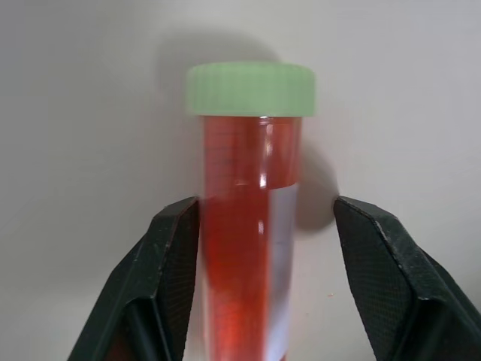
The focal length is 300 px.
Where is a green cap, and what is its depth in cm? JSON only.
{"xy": [241, 89], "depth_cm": 7.3}
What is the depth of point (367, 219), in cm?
7.7
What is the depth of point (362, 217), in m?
0.081
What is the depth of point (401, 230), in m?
0.071
